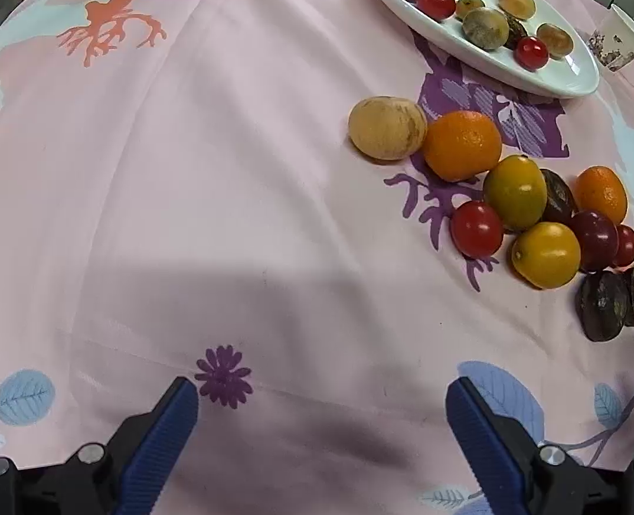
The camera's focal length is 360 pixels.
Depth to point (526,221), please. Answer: The range from the camera to point (526,221) is 17.4 centimetres.
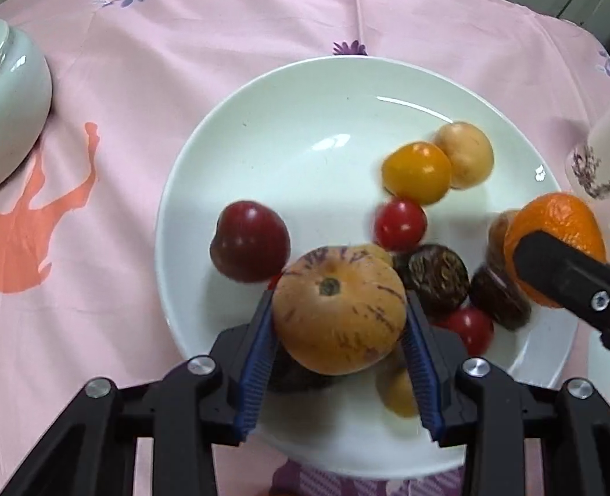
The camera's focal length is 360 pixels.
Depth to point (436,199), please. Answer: The range from the camera to point (436,199) is 19.0 centimetres.
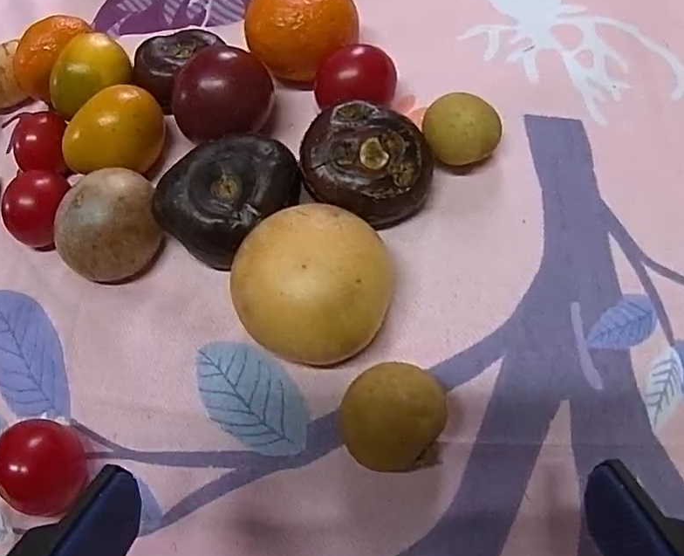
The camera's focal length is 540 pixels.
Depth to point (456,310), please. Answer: The range from the camera to point (456,310) is 16.1 centimetres.
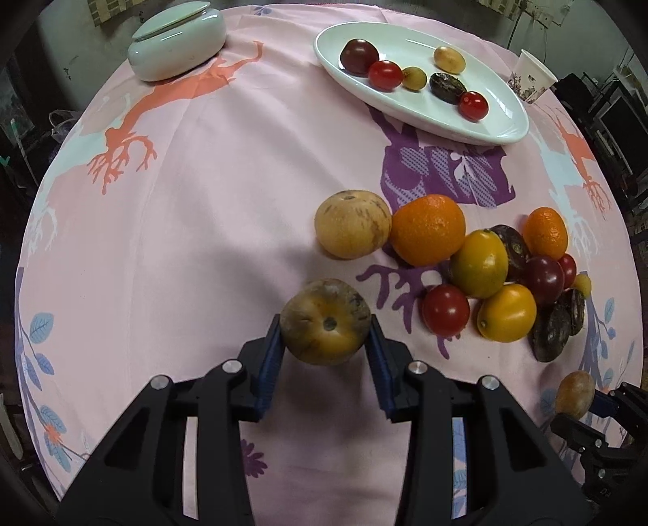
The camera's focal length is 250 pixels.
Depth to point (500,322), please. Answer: The range from the camera to point (500,322) is 11.5 centimetres.
